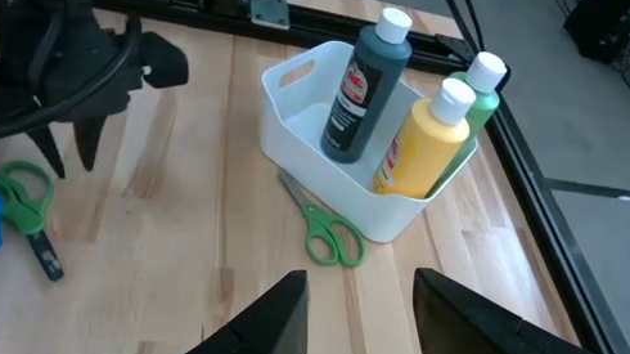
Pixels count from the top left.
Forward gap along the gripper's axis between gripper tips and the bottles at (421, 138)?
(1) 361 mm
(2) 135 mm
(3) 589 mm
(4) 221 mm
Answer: 4
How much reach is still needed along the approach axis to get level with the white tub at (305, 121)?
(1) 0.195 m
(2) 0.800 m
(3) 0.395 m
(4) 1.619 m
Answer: 3
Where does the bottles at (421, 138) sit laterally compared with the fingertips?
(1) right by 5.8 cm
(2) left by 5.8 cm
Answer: 1
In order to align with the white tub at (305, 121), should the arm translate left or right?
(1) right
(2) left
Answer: 2
